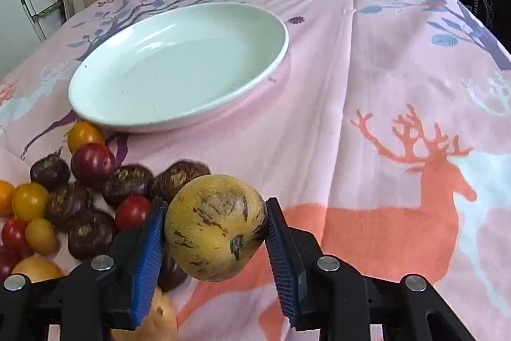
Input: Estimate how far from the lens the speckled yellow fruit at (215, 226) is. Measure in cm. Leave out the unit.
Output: 9.7
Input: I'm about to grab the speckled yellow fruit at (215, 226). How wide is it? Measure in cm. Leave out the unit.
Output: 3.5
